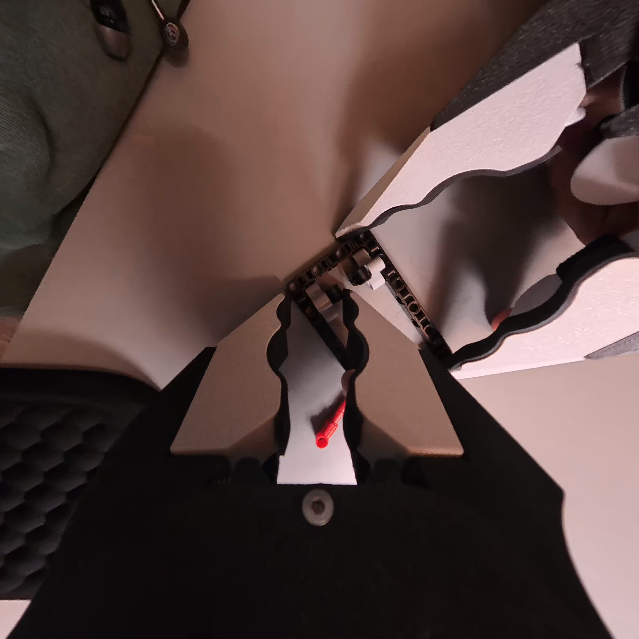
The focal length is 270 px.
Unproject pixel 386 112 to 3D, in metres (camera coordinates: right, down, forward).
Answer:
(0.038, -0.116, 0.150)

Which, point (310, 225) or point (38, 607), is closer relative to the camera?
point (38, 607)

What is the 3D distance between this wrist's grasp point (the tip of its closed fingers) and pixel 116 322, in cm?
12.0

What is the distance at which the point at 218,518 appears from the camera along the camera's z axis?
1.89 inches

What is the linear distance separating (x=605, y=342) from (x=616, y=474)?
0.136 m

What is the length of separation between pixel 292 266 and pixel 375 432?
4.35 inches

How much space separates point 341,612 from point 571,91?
13.7cm

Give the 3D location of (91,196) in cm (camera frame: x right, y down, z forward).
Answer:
(-12.8, -6.9, 15.1)

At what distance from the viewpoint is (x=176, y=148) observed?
0.150 m

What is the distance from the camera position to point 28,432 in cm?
14.0

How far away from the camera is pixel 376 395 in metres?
0.077

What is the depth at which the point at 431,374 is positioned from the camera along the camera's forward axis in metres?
0.083

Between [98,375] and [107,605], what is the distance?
0.489ft

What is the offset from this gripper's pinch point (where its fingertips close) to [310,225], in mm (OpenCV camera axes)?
(-5, -40, 2)

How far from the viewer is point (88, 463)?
0.466 ft

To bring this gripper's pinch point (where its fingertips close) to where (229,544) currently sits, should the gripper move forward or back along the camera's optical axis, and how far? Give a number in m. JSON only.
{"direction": "back", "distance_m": 0.108}

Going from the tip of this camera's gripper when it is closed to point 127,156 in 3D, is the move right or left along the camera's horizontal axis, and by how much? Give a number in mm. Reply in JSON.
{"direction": "left", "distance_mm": 107}

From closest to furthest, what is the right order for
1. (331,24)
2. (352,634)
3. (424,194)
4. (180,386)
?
1. (352,634)
2. (180,386)
3. (424,194)
4. (331,24)

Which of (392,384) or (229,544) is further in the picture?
(392,384)

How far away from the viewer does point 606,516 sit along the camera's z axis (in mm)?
169

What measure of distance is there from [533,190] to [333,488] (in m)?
0.191

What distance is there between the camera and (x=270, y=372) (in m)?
0.084

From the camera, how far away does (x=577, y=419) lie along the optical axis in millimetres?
164

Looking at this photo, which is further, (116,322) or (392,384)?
(116,322)

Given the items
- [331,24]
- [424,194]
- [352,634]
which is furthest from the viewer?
[331,24]

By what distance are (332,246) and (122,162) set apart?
0.127 meters

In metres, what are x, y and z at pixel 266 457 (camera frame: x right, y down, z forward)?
(-0.015, 0.039, 0.075)
